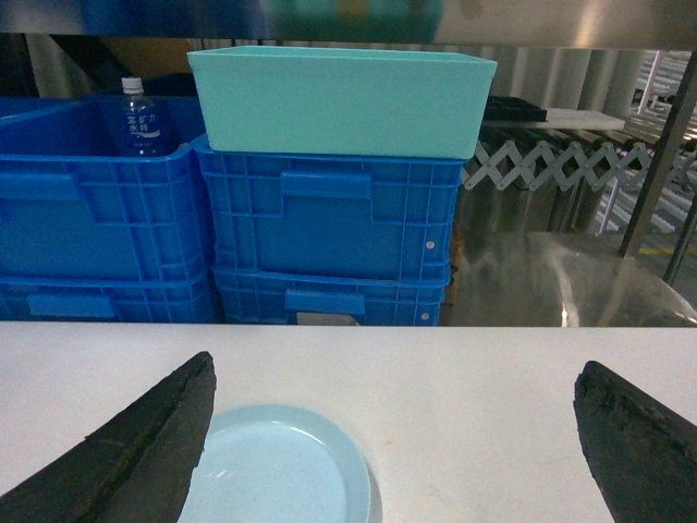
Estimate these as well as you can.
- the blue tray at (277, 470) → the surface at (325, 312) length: 25 cm
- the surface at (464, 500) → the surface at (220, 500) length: 20 cm
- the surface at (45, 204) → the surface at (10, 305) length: 17 cm
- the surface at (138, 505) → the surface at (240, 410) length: 35 cm
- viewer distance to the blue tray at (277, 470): 37 cm
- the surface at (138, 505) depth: 7 cm
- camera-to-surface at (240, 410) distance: 41 cm
